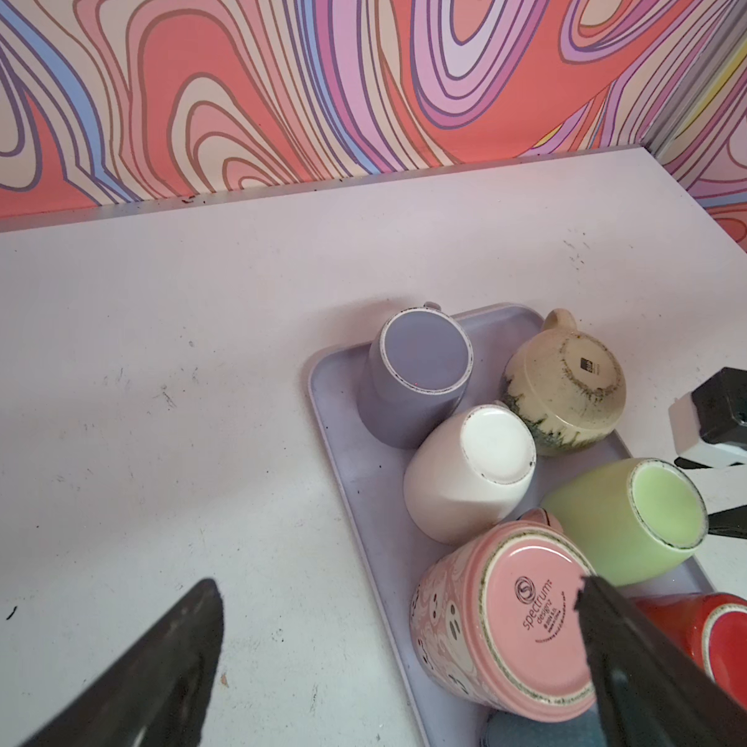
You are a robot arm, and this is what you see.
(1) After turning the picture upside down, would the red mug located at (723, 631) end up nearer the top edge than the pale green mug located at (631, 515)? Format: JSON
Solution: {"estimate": "yes"}
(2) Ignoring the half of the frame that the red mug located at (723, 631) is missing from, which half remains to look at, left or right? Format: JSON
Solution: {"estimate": "right"}
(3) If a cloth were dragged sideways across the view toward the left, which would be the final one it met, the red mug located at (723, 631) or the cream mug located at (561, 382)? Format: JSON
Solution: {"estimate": "the cream mug"}
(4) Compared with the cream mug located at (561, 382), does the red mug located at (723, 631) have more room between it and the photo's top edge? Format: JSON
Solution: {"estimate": "yes"}
